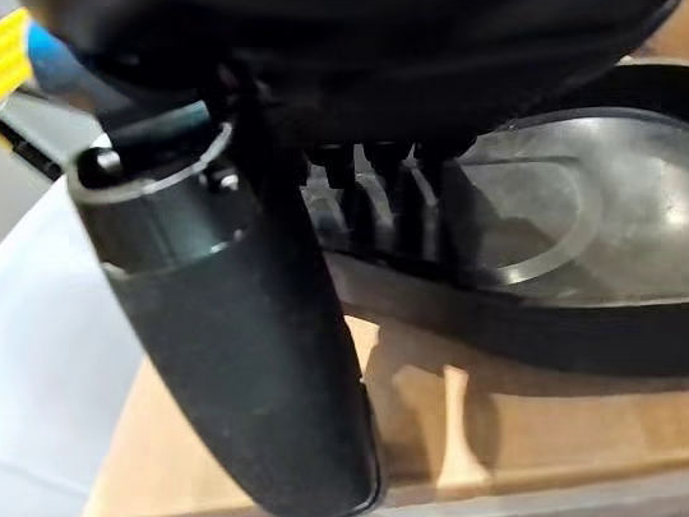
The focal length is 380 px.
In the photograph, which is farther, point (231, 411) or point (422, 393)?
point (422, 393)

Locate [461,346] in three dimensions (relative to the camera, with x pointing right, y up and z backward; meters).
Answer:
(0.038, -0.029, -0.122)

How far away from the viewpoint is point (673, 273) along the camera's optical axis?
130 millimetres

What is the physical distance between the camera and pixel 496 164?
0.157 m

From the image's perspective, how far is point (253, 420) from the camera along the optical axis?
75 mm

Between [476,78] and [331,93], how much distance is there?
0.072 feet

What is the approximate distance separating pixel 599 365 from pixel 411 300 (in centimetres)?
5.6

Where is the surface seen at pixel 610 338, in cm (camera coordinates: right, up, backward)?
(7.3, -2.2, -10.2)

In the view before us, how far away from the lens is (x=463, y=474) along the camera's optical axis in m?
0.099

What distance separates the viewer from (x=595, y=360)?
0.105 meters

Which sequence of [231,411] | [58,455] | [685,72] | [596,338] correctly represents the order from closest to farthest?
[231,411]
[596,338]
[685,72]
[58,455]

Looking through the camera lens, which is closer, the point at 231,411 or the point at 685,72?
the point at 231,411

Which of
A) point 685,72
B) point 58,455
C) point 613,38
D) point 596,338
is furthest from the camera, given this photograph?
point 58,455

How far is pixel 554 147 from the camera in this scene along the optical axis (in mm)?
155

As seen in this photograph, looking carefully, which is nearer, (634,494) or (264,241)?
(264,241)

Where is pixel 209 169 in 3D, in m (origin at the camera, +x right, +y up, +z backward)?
(-0.019, 0.013, -0.057)

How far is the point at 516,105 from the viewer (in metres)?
0.065

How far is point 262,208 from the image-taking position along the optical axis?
6.1cm

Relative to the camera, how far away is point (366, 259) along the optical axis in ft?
0.400

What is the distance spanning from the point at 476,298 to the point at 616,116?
0.102 m

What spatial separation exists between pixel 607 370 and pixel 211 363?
4.16 inches

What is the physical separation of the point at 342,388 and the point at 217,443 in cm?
2.8

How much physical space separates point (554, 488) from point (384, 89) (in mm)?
106
